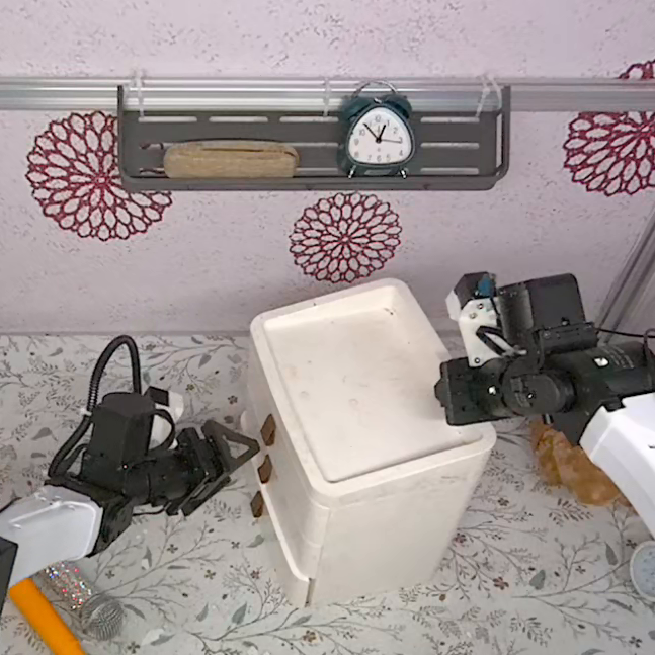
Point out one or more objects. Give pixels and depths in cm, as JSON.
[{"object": "white three-drawer cabinet", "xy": [373, 483], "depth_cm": 76.0}, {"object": "glitter silver microphone", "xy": [92, 619], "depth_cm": 88.6}, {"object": "orange microphone", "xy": [34, 603], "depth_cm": 92.0}, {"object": "green alarm clock", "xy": [379, 134], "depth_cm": 91.5}]
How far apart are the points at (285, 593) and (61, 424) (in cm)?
42.0
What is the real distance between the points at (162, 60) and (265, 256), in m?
0.343
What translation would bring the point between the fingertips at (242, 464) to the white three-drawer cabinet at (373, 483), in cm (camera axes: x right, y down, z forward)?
12.6, 0.7, -17.2
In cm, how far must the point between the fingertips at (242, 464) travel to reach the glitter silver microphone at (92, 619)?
25.6
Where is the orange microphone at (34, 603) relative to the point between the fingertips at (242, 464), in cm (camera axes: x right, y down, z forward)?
-25.4, 17.0, -1.2
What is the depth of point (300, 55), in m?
0.929
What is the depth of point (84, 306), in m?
1.235
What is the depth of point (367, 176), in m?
0.930
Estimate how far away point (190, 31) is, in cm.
90.7
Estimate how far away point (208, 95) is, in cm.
94.3
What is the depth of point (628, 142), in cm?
102.7
